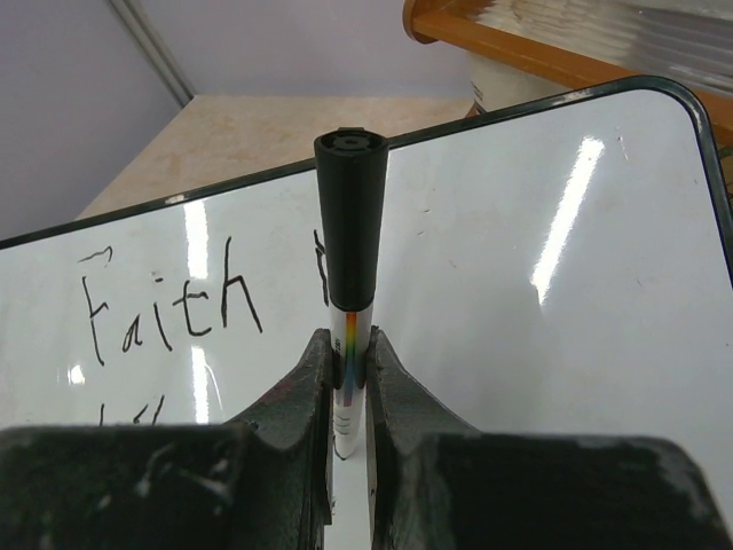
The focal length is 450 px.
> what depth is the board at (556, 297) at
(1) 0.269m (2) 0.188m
(2)
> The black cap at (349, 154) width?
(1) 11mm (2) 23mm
(1)
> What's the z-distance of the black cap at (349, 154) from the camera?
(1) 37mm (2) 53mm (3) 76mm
(3)
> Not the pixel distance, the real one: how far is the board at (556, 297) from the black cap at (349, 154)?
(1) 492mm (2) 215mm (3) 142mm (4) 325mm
(3)
